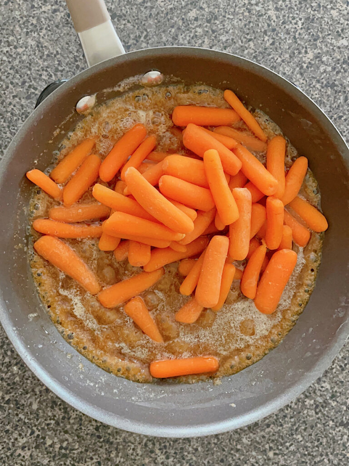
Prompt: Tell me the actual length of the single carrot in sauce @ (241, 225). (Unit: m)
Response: 0.053 m.

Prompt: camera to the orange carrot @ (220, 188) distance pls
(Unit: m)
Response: 0.446 m.

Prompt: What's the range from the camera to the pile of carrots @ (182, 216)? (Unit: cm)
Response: 44.1 cm.

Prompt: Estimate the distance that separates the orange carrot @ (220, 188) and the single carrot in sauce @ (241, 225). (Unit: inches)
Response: 1.3 in.

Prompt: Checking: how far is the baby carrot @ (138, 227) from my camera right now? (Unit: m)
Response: 0.451 m.

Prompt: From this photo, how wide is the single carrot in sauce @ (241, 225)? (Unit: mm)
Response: 15 mm.

